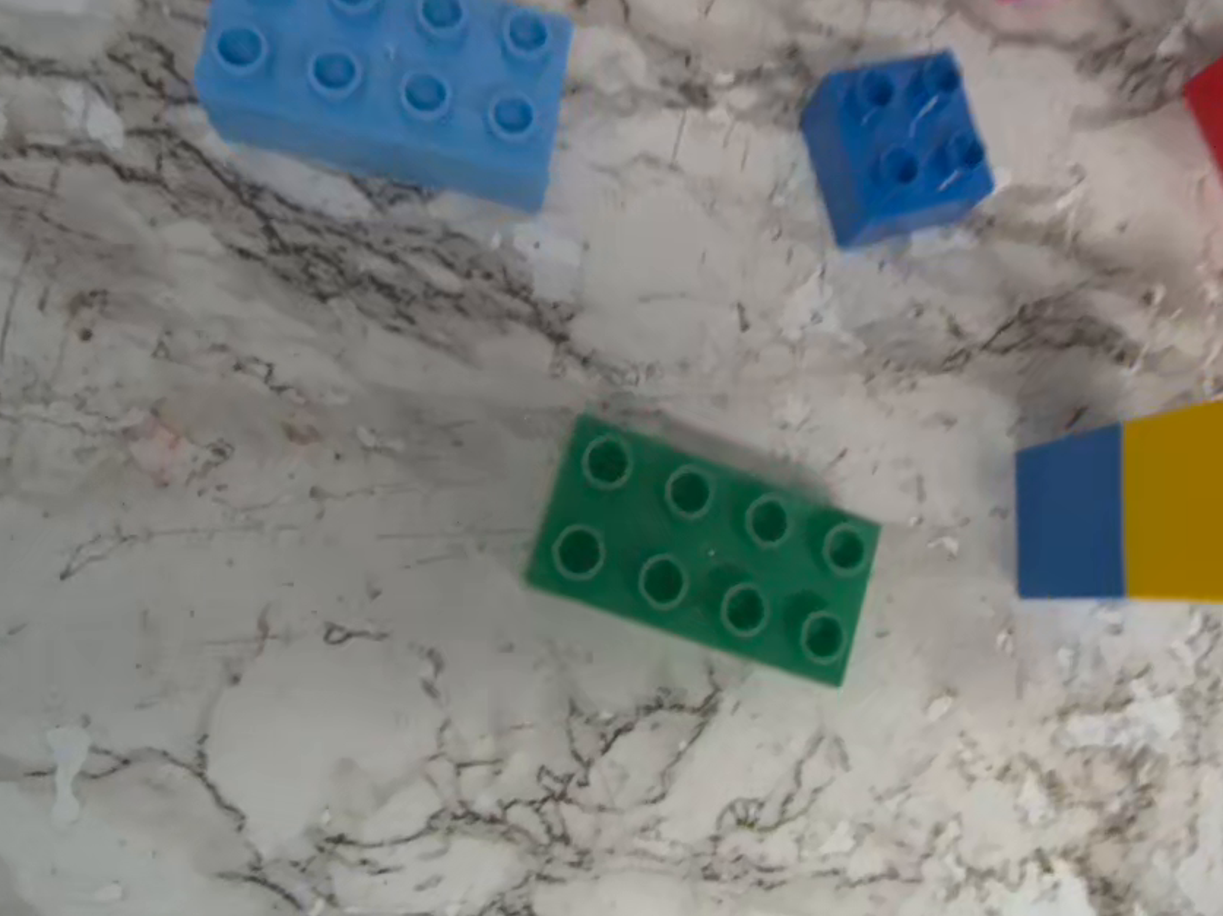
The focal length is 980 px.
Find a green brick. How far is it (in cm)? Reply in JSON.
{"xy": [677, 544], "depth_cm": 18.8}
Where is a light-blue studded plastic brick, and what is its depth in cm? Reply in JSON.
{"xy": [364, 69], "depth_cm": 18.6}
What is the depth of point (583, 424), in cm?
18.8
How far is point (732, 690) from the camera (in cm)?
20.6
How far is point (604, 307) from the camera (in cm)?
21.3
